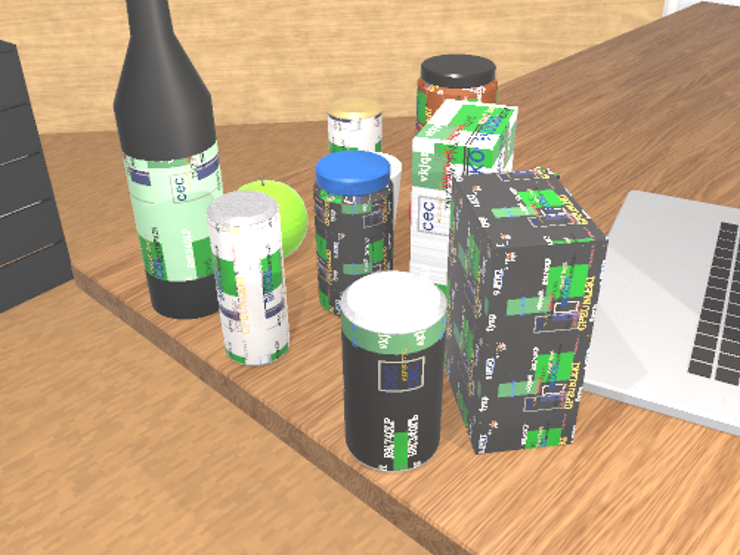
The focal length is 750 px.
Query: Depth to the can at x=250, y=276, please. I need it in metres.
Result: 0.55 meters.
Query: Depth to the laptop at x=717, y=321, please. I need it in metres.
Result: 0.62 meters.
Query: Depth to the box at x=519, y=307, please. I need it in metres.
Result: 0.45 meters.
